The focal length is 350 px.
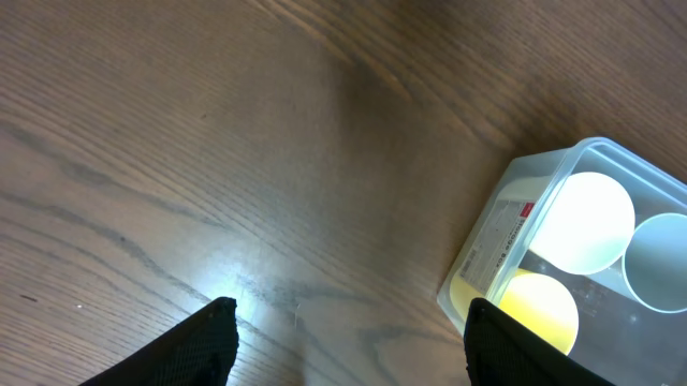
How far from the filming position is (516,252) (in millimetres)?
241

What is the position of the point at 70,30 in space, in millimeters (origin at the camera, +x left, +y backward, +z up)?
(227, -284, 134)

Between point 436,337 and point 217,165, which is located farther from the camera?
point 436,337

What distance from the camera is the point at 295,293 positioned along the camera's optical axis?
319 mm

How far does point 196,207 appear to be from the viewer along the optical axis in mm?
304

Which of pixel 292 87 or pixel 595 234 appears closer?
pixel 595 234

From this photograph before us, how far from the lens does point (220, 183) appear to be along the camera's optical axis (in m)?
0.305

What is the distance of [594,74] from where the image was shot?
1.110 ft

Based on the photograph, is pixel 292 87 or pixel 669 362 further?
pixel 669 362

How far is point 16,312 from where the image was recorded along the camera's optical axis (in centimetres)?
29.3

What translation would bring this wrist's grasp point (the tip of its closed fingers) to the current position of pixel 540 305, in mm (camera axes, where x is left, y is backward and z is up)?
(-145, -161, -49)

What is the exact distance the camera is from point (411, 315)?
33.3 centimetres

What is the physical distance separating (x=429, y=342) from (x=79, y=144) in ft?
1.183

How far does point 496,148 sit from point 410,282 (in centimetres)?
15.2

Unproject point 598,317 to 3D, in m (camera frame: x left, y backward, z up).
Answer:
(-0.258, -0.353, -0.128)

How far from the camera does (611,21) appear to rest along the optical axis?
336mm

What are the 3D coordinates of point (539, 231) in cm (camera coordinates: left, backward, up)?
(-14.0, -25.2, -2.7)

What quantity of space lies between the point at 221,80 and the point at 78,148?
0.132m

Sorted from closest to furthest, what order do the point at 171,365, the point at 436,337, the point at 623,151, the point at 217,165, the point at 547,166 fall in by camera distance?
the point at 171,365 → the point at 623,151 → the point at 547,166 → the point at 217,165 → the point at 436,337

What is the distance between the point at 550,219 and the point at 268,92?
0.809 ft

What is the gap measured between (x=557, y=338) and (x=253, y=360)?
0.255 metres

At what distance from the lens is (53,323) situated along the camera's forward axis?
0.974 ft

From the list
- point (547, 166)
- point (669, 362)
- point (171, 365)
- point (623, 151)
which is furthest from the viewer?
point (669, 362)

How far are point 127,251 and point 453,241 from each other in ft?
0.966

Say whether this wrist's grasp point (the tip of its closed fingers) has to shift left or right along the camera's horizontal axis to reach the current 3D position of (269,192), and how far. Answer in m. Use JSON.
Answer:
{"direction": "left", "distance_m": 0.067}

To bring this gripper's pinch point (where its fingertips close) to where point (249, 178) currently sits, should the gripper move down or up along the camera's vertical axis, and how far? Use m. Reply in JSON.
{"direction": "up", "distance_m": 0.047}

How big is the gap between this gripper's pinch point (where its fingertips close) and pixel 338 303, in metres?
0.239
